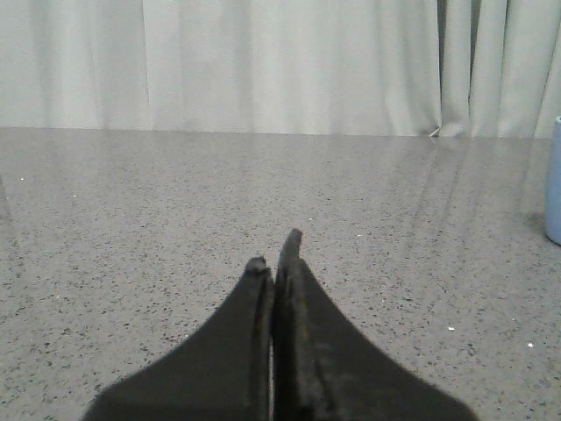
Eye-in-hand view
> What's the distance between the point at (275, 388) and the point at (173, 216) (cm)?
34.6
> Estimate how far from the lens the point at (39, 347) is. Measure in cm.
24.3
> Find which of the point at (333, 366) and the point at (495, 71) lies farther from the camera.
point at (495, 71)
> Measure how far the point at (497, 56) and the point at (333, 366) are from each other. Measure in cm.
82.6
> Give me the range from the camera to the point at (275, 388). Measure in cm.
9.4
